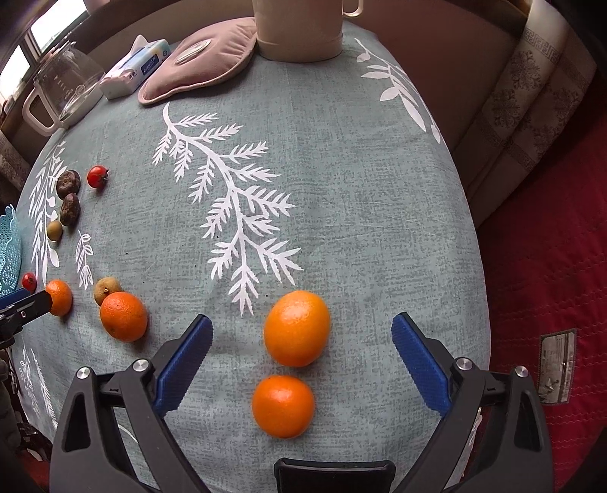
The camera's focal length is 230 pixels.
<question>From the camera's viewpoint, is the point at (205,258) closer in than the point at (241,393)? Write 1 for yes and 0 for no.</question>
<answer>0</answer>
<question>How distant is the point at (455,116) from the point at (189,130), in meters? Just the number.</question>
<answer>0.850</answer>
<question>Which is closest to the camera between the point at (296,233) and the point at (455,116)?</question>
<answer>point at (296,233)</answer>
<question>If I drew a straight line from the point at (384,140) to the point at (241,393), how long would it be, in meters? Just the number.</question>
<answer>0.231</answer>
